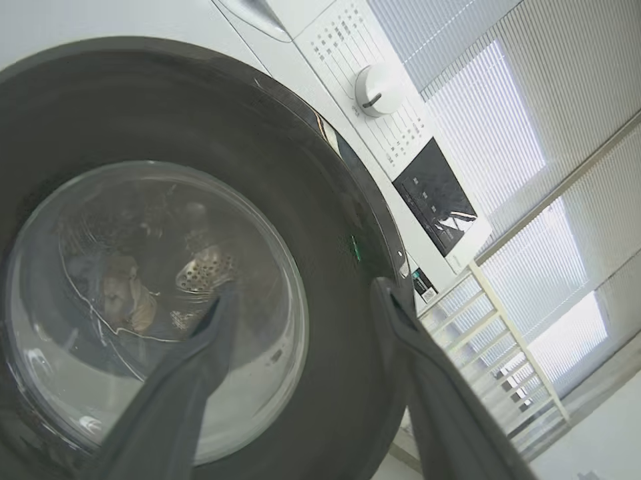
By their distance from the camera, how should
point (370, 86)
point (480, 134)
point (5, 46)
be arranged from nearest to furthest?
point (5, 46), point (370, 86), point (480, 134)

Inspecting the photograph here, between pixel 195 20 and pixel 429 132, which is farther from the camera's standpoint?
pixel 429 132

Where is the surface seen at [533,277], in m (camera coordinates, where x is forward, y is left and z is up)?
(1.579, -1.027, -0.183)

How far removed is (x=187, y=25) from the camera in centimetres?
25.4

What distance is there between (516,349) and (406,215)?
1642 millimetres

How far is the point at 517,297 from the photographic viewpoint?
5.251 feet

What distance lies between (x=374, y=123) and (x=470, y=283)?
1.308 m

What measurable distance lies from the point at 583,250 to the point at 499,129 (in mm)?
810

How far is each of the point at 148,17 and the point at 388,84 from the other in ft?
0.736

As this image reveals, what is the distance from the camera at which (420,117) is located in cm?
37.2

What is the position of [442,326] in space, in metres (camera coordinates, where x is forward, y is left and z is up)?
(1.551, -0.571, -0.408)

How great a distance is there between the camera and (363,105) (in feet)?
1.091

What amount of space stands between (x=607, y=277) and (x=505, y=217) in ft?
2.569

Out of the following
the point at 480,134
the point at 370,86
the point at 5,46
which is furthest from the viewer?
the point at 480,134

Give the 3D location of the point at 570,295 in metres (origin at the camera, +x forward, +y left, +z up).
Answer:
(1.694, -1.299, -0.287)

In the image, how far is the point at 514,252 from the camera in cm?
148.8

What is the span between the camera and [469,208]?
45.1 cm

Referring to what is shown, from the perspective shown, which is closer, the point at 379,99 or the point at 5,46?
the point at 5,46

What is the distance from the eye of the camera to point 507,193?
1.447 m

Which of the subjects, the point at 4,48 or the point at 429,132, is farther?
the point at 429,132

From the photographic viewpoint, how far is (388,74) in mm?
328

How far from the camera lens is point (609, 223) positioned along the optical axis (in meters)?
1.574

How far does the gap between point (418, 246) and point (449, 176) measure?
97 mm
